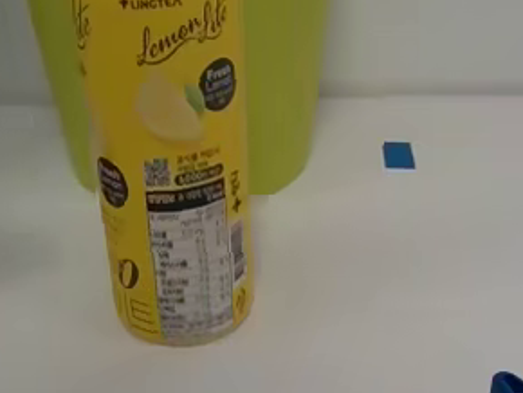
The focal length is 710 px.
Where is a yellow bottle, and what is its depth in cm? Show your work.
Location: (157, 20)
Opposite edges: (85, 81), (244, 71)
Apparent span = sqrt((244 - 85)**2 + (81 - 71)**2) = 159 px
Actual span ~ 5.8 cm
Distance from the camera = focal length * actual span / apparent span = 710 * 5.8 / 159 = 25.9 cm
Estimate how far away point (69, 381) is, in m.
0.294
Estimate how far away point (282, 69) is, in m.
0.393
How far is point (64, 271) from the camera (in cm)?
36.3
